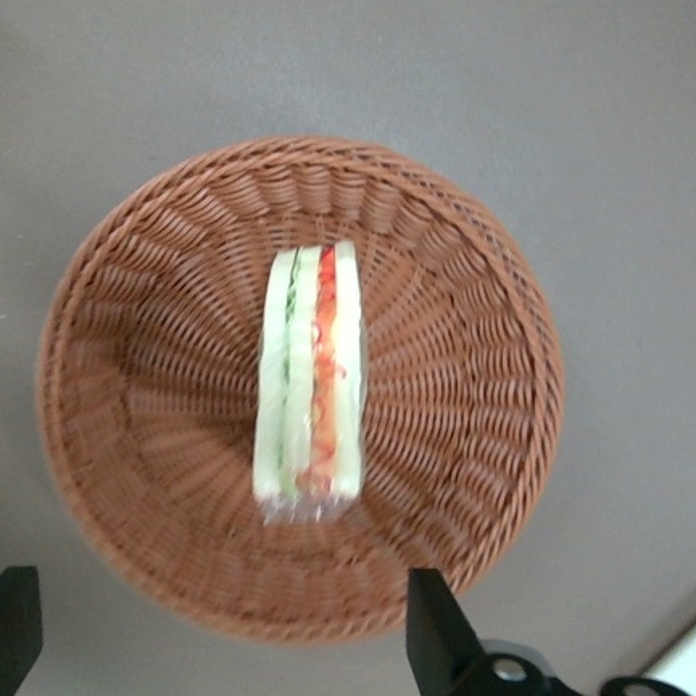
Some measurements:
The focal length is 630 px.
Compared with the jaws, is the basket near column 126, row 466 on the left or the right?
Left.
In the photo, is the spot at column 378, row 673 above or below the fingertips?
Below.
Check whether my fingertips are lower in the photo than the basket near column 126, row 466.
Yes.
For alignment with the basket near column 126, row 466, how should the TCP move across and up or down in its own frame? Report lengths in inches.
Left by 3.1 in, down by 1.6 in.
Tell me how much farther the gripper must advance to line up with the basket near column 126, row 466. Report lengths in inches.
8.8 in.
